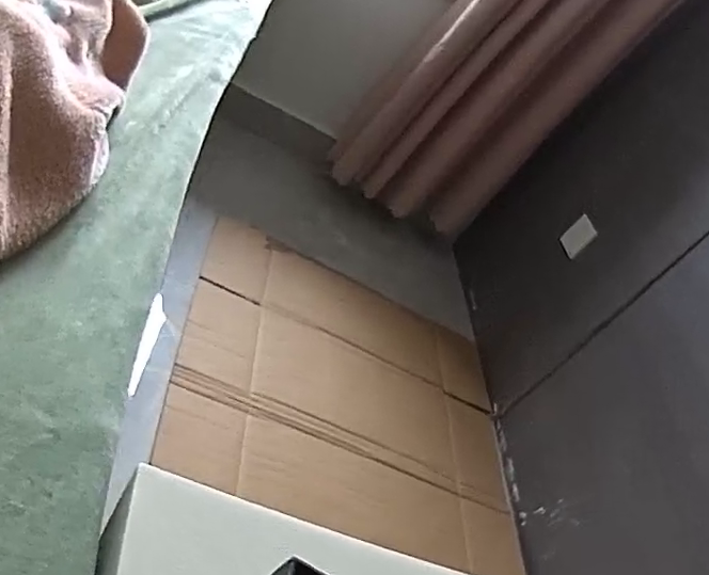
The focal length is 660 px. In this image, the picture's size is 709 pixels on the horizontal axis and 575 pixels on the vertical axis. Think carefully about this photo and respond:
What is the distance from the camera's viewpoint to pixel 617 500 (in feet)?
3.186

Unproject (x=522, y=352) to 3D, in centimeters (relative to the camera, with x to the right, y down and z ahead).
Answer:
(36.4, 13.5, 139.3)

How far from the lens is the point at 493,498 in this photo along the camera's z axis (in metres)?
1.164

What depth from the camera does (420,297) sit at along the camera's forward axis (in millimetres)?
1572

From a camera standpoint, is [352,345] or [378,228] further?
[378,228]

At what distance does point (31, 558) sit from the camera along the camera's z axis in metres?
0.220

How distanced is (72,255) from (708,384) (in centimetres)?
93.2

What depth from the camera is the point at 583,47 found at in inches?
58.00

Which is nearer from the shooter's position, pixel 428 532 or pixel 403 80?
pixel 428 532

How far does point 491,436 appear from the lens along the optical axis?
4.319 feet

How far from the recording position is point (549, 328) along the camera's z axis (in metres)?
1.355

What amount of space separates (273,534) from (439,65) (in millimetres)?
1352

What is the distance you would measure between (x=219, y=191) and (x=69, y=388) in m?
1.160

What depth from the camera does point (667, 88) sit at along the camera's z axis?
138.5 cm

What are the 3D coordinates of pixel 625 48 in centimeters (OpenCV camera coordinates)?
(64.0, -62.6, 146.2)

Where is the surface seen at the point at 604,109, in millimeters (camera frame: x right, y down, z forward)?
(620, -485, 1566)

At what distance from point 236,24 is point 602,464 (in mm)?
912

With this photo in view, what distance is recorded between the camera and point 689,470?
87.7cm

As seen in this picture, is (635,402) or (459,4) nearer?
(635,402)

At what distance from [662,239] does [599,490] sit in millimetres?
505

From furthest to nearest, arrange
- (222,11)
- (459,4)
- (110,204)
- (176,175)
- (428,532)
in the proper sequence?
(459,4) > (428,532) > (222,11) > (176,175) > (110,204)

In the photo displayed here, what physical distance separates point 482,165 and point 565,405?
2.391 feet

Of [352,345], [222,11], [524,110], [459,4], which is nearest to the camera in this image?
[222,11]
